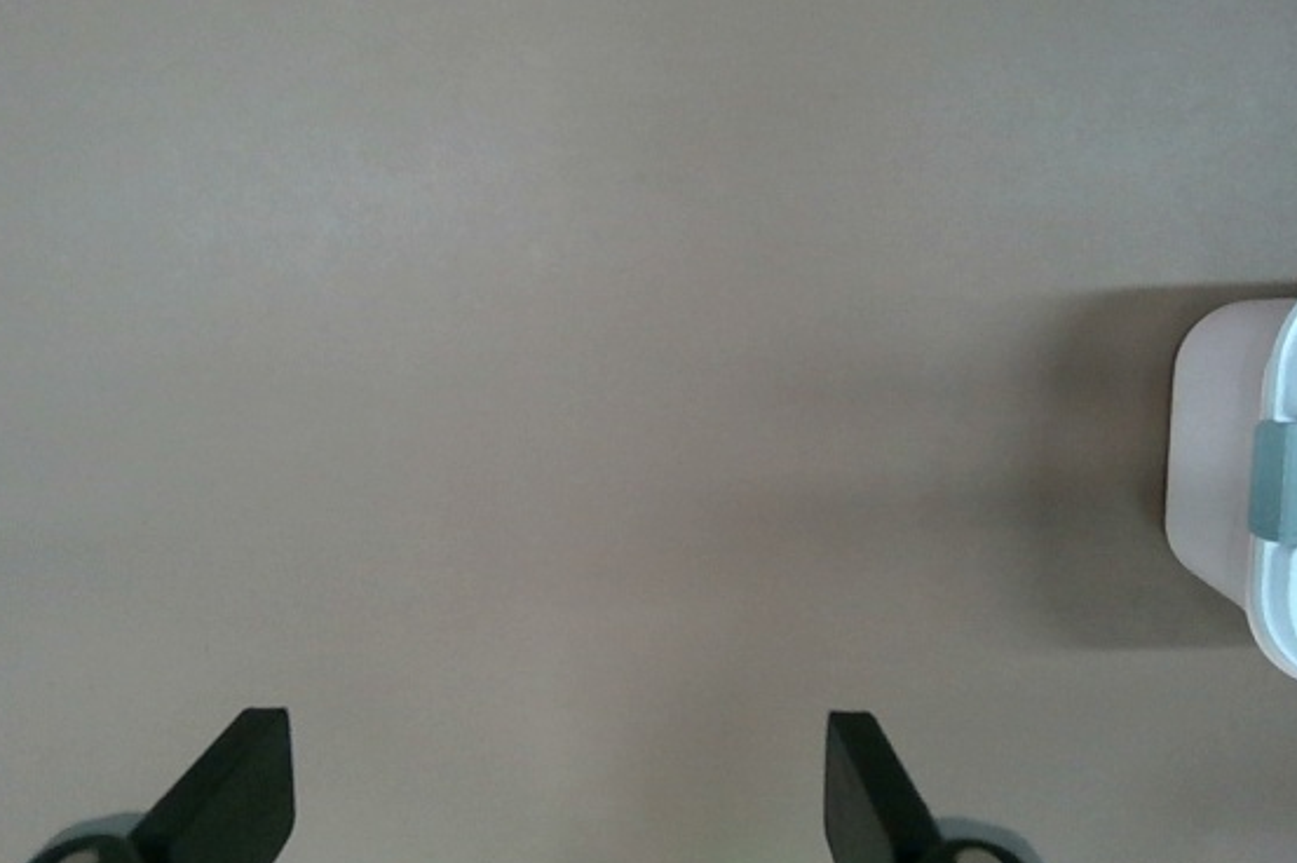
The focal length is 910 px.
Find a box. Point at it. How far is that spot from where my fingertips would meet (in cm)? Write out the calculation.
Where the fingertips would meet: at (557, 761), depth ≈ 16.4 cm
Box: at (1288, 479), depth ≈ 47.5 cm
Forward = object depth - fingertip depth = 47.5 - 16.4 = 31.1 cm
Right of the fingertips ≈ 36.6 cm
Down from the fingertips ≈ -3.0 cm
Straight-line distance = √(forward² + right² + down²) = √(31.1² + 36.6² + (-3.0)²) = 48.1 cm
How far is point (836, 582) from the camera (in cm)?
66.1
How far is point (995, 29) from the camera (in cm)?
59.5
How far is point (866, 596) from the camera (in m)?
0.66
